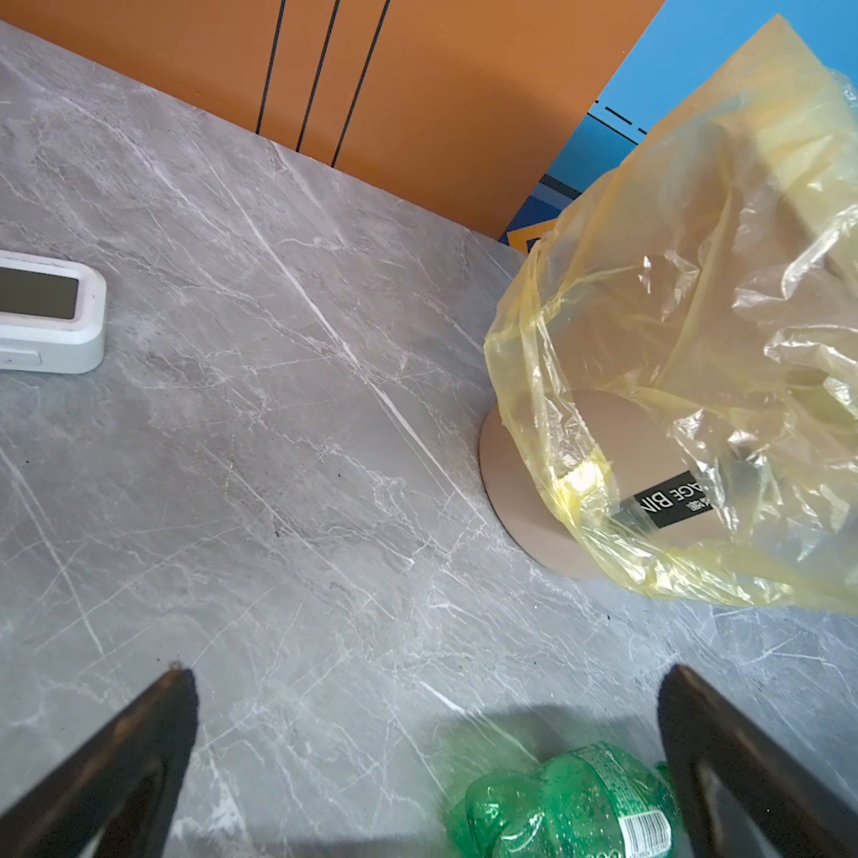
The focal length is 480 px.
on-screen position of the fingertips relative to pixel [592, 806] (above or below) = above
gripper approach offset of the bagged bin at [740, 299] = 4.4 inches
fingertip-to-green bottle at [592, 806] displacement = right by 3.2 inches, down by 7.0 inches, forward by 2.8 inches
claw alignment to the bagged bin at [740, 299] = right by 4.5 inches, up by 1.8 inches
